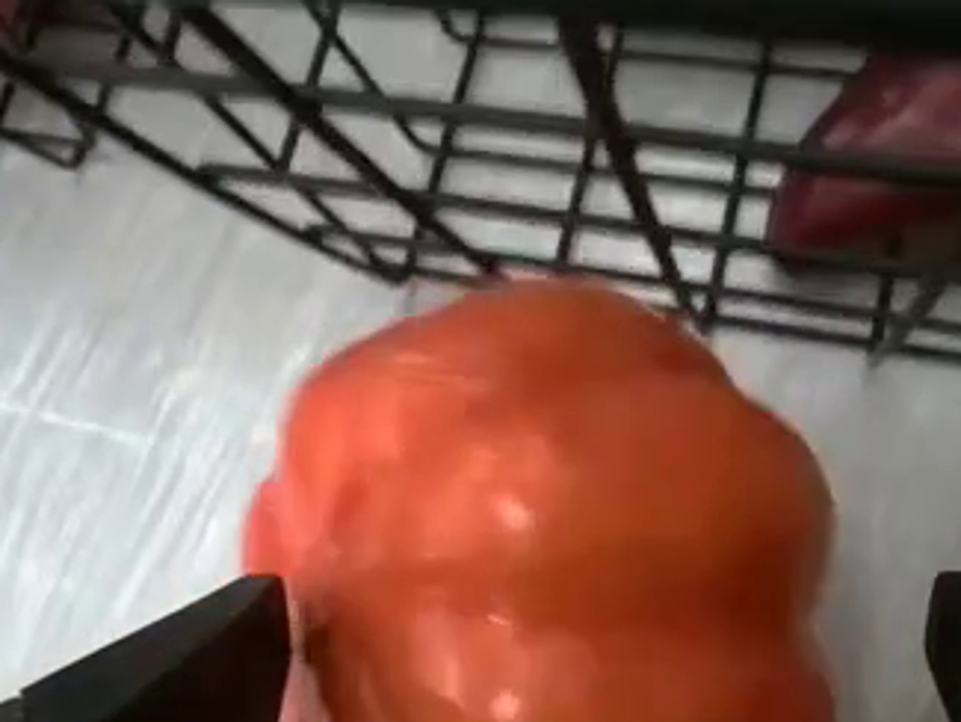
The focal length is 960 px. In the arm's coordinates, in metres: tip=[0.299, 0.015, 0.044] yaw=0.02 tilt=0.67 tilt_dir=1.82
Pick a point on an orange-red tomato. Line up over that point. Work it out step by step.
Orange-red tomato: pixel (557, 611)
Spot straight below the gripper: (609, 623)
Offset right in the image: about -0.003 m
Offset up in the image: about -0.002 m
Image right, in the arm's axes = (cos(yaw), sin(yaw)) = (cos(0.02), sin(0.02)) = (1.000, 0.020)
Image up, in the arm's axes = (-sin(yaw), cos(yaw)) = (-0.020, 1.000)
Move = offset right * image right + offset up * image up = -0.003 * (1.000, 0.020) + (-0.002) * (-0.020, 1.000) = (-0.003, -0.002) m
Target = tip + move = (0.299, 0.015) + (-0.003, -0.002) = (0.296, 0.013) m
Distance to move = sqrt((-0.003)^2 + (-0.002)^2) = 0.004 m
Lined up already (within 0.02 m)? 0.004 < 0.02, so yes
